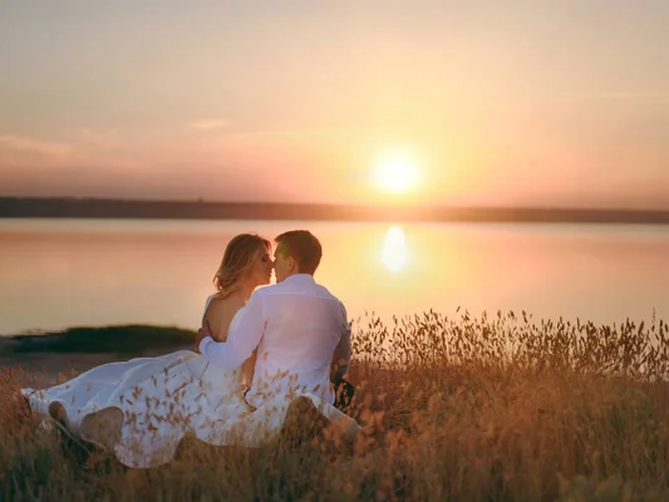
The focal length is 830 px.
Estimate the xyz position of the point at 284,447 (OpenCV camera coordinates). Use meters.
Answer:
(-0.35, 1.35, 5.67)

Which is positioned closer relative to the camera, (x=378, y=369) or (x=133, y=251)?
(x=378, y=369)

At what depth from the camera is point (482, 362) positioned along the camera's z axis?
9152mm

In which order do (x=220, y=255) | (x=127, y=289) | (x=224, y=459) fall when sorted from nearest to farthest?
1. (x=224, y=459)
2. (x=127, y=289)
3. (x=220, y=255)

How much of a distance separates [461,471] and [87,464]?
234cm

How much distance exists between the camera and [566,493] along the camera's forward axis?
5.05 m

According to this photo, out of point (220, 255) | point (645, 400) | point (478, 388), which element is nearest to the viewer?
point (645, 400)

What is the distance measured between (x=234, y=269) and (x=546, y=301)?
2532cm

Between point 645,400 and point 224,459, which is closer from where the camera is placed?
point 224,459

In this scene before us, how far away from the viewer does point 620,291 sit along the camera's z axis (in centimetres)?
3475

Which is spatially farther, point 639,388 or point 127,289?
point 127,289

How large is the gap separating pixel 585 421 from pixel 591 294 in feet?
95.7

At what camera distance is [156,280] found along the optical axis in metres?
39.2

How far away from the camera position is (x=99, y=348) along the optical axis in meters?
16.7

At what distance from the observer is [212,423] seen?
590 cm

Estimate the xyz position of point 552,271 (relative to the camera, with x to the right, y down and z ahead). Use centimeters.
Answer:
(1180, 112, 4457)

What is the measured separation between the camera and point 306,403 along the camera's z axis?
6.01 m

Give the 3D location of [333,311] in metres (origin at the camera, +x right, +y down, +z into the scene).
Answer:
(-0.01, 0.47, 6.33)

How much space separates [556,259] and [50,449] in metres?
55.0

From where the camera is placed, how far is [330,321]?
6344 mm

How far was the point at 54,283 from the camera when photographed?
37.9 metres

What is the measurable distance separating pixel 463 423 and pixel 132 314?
879 inches

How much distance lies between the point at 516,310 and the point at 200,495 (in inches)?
915
